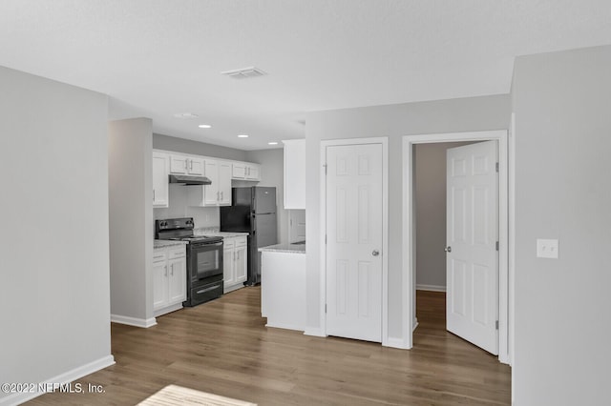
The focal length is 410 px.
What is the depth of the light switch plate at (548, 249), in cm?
277.9
